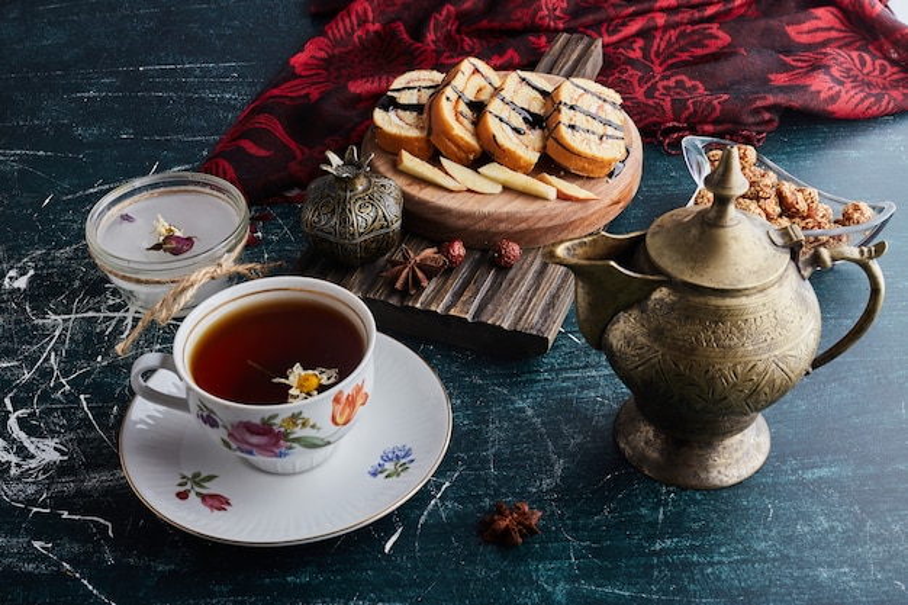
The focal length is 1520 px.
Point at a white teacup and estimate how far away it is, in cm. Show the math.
Position in the image: (264, 376)
Opposite edges: (134, 388), (372, 356)
Size in the image = sqrt((372 - 134)^2 + (388 - 356)^2) = 240 px
Real size: about 11.3 cm
Distance from the camera = focal length * real size / size in the image = 1520 * 11.3 / 240 = 71.6 cm
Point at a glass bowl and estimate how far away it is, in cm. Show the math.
Position in the image: (834, 202)
Opposite edges: (682, 147), (881, 231)
Size in the image = sqrt((881 - 682)^2 + (231 - 147)^2) = 216 px
Real size: about 12.1 cm
Distance from the camera = focal length * real size / size in the image = 1520 * 12.1 / 216 = 85.1 cm
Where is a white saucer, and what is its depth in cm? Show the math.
Position in the image: (303, 495)
Opposite edges: (135, 492), (448, 434)
Size in the image = sqrt((448 - 135)^2 + (492 - 434)^2) = 318 px
Real size: about 15.0 cm
Distance from the camera = focal length * real size / size in the image = 1520 * 15.0 / 318 = 71.7 cm
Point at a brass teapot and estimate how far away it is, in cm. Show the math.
Position in the image: (707, 330)
Opposite edges: (669, 483), (736, 150)
Size in the image = sqrt((736 - 669)^2 + (483 - 150)^2) = 340 px
Real size: about 15.1 cm
Distance from the camera = focal length * real size / size in the image = 1520 * 15.1 / 340 = 67.5 cm
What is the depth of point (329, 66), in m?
1.054
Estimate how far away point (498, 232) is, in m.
0.863
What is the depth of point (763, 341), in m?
0.668
